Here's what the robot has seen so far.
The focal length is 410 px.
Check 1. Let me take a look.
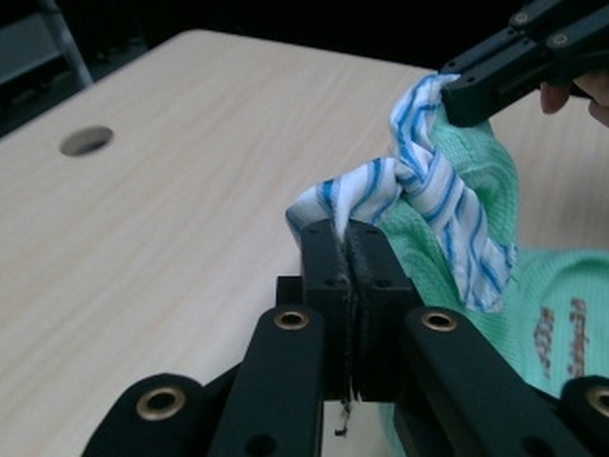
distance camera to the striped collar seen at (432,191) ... 0.131 m
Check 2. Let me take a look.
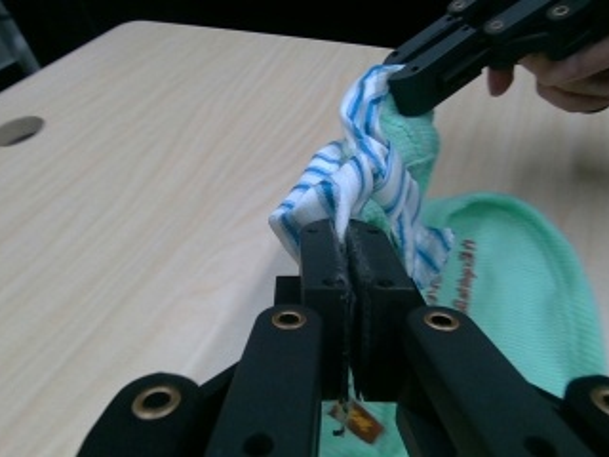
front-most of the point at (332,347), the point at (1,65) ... the point at (332,347)
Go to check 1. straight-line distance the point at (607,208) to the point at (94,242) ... 0.365 m
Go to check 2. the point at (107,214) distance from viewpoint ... 0.289 m
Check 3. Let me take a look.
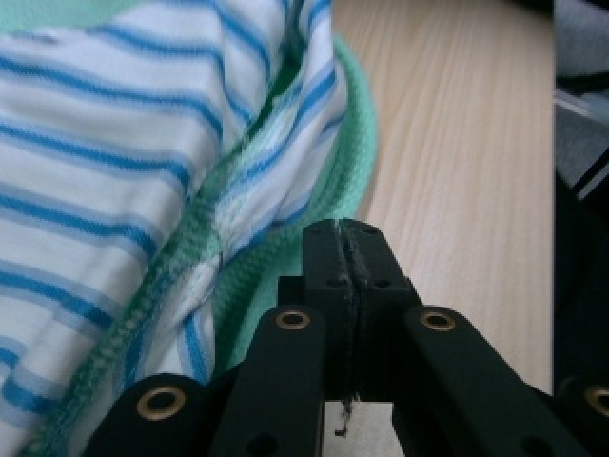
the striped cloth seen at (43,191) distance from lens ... 0.081 m
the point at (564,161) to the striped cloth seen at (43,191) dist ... 1.243 m
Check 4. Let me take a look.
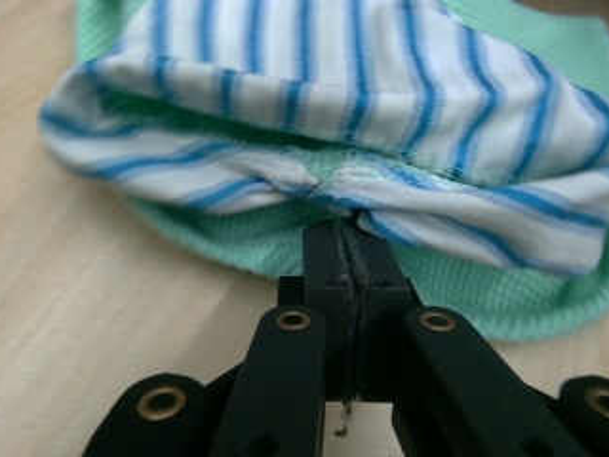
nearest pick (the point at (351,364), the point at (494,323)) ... the point at (351,364)
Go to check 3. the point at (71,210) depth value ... 0.082 m
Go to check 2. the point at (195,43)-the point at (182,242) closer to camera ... the point at (182,242)
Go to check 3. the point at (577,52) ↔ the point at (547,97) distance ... 1.406 m
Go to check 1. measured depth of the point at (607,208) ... 0.290 m
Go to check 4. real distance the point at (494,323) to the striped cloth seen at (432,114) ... 0.051 m
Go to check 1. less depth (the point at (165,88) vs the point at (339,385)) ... the point at (339,385)
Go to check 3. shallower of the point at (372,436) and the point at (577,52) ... the point at (372,436)
